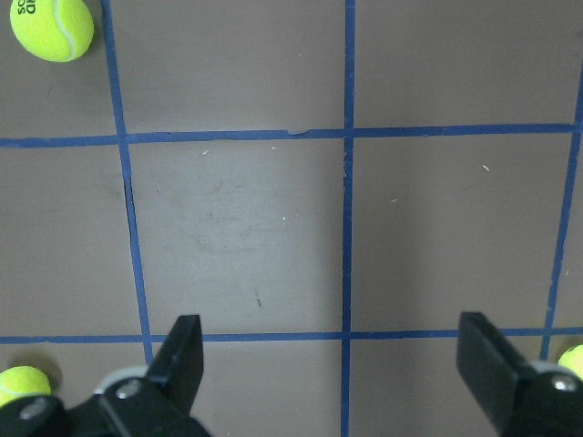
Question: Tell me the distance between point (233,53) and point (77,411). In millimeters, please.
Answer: 389 mm

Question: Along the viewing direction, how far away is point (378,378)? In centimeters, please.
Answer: 52.4 cm

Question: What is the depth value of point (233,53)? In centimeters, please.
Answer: 42.7 cm

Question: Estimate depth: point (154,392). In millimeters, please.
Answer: 99 mm

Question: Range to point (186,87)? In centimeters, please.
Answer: 43.6 cm

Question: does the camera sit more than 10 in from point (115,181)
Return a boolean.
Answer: true

